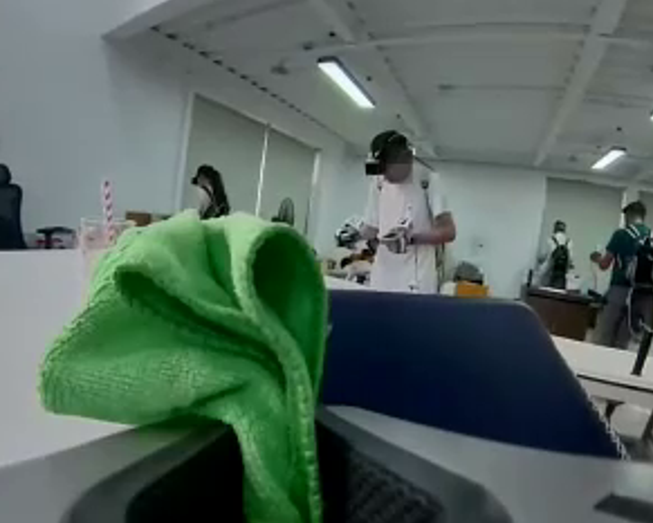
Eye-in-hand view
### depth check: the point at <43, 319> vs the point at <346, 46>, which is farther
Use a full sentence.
Looking at the point at <43, 319> and the point at <346, 46>, the one further back is the point at <346, 46>.

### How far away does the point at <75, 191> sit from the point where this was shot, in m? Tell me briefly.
The point at <75, 191> is at a depth of 2.47 m.

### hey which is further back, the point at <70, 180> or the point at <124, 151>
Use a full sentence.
Of the point at <70, 180> and the point at <124, 151>, the more distant from the viewpoint is the point at <124, 151>.

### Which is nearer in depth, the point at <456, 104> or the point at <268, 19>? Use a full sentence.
In this photo, of the point at <456, 104> and the point at <268, 19>, the one closer to the camera is the point at <268, 19>.

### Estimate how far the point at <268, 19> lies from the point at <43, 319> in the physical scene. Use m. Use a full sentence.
The actual distance between the point at <43, 319> and the point at <268, 19> is close to 3.21 m.

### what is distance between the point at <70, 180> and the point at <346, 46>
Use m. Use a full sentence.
The distance of the point at <70, 180> from the point at <346, 46> is about 2.70 m.

